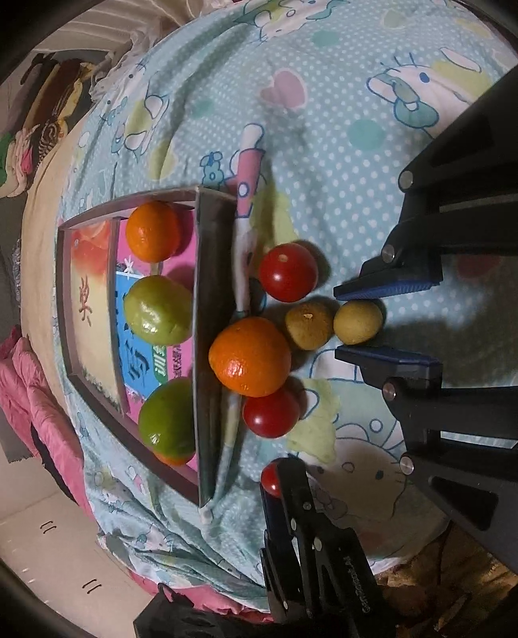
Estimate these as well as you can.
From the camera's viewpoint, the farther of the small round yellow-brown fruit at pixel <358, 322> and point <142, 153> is point <142, 153>.
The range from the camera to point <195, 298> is 10.4 cm.
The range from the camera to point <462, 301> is 8.7 cm.
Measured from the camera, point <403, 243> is 6.8 cm away.
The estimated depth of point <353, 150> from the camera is 9.3 cm.
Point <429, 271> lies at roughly 6.3 cm from the camera.
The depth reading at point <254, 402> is 12.7 cm.
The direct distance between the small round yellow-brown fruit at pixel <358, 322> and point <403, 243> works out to 4.3 cm.
